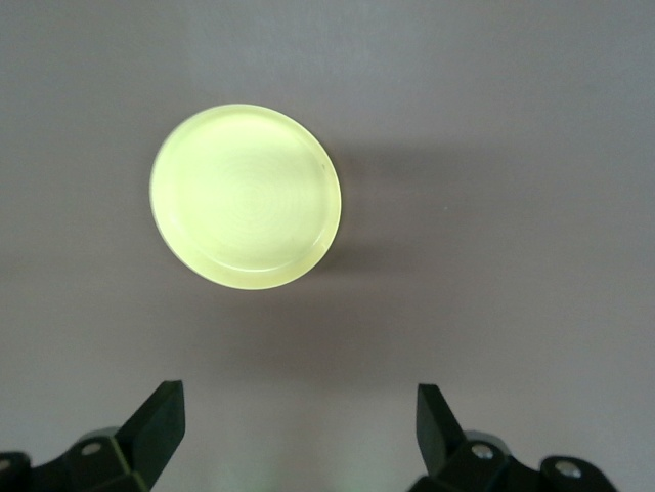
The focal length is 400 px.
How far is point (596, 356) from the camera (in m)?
0.466
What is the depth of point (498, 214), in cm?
40.7
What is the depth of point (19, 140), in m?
0.384
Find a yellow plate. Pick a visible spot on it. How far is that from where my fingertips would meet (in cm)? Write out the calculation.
Where the fingertips would meet: at (304, 392), depth ≈ 16.4 cm
Yellow plate: at (247, 195), depth ≈ 39.8 cm
Forward = object depth − fingertip depth = 39.8 − 16.4 = 23.4 cm
Right of the fingertips ≈ -7.3 cm
Down from the fingertips ≈ -11.2 cm
Straight-line distance = √(forward² + right² + down²) = √(23.4² + (-7.3)² + (-11.2)²) = 26.9 cm
